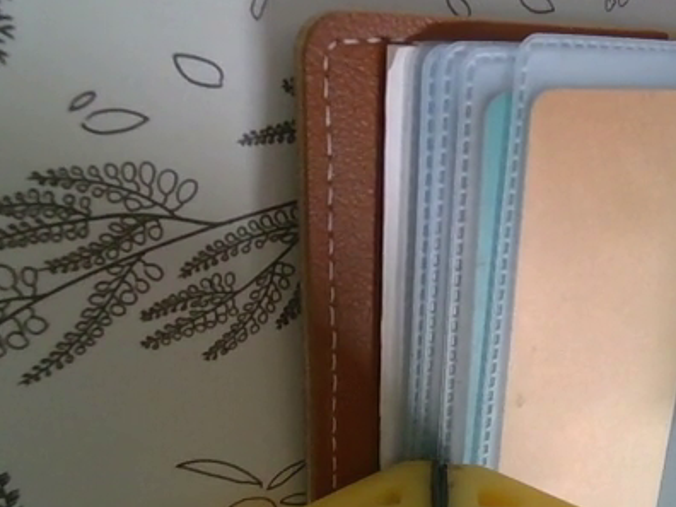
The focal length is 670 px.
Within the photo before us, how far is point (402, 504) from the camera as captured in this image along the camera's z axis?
7.7cm

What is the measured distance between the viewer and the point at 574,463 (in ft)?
0.324

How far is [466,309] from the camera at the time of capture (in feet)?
0.278

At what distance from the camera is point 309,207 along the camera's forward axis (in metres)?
0.078

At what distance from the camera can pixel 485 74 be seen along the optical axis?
7.6 cm

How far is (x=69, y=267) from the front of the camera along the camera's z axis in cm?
7.3

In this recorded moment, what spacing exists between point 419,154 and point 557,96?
19mm

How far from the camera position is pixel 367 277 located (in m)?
0.082

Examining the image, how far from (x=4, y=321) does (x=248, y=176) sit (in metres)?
0.029

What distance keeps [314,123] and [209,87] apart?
0.012m

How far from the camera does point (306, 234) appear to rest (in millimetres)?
79

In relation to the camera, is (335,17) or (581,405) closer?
(335,17)

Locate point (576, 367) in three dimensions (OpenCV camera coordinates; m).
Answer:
(0.035, 0.017, 0.093)

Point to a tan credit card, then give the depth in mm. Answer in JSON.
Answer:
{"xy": [608, 304], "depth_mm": 92}

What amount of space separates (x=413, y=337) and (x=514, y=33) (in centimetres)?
4.2

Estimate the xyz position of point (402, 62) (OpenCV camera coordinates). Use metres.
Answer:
(0.007, -0.022, 0.075)
